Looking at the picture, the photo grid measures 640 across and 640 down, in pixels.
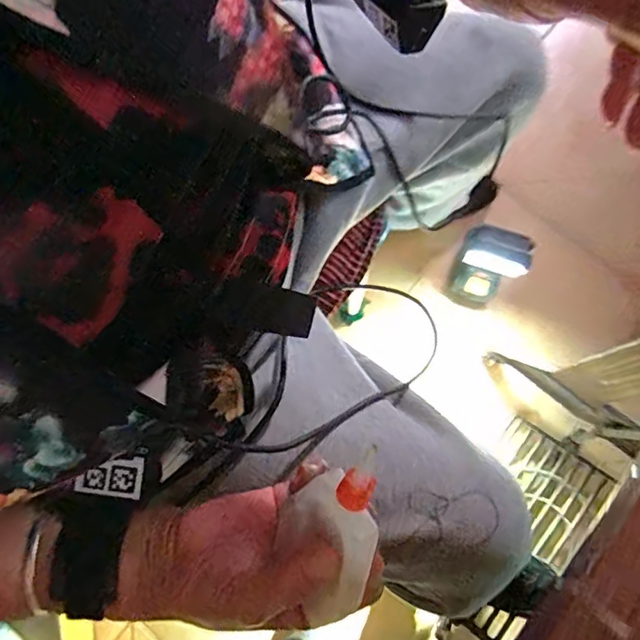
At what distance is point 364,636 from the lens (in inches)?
33.53

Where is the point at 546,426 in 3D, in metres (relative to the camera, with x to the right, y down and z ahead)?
(0.378, 0.177, 0.901)

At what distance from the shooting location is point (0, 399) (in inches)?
8.24

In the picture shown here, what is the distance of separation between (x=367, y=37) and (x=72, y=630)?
87.2cm

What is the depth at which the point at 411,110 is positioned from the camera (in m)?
0.487

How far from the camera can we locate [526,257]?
79.5 cm

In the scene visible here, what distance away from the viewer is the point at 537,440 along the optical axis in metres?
0.910

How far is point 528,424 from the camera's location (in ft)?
3.013

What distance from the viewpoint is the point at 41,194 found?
19.3 centimetres

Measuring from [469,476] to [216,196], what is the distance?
0.923ft

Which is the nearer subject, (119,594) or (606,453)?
(119,594)

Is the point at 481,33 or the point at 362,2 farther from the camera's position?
the point at 481,33

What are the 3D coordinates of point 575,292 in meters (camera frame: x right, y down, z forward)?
(0.471, -0.051, 0.994)

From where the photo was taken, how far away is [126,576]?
314 millimetres

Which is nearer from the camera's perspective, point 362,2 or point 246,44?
point 246,44

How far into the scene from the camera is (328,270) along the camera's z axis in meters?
0.518

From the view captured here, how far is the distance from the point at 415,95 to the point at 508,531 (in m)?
0.372

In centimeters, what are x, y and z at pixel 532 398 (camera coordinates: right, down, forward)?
(35.9, 13.2, 91.2)

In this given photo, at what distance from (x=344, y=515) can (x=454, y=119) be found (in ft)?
1.250

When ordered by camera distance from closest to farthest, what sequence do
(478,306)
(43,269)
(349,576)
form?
(43,269) → (349,576) → (478,306)

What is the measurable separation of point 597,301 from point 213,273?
0.870 m

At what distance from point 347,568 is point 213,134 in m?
0.211

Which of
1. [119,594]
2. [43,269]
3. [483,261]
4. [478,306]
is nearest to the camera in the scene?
[43,269]
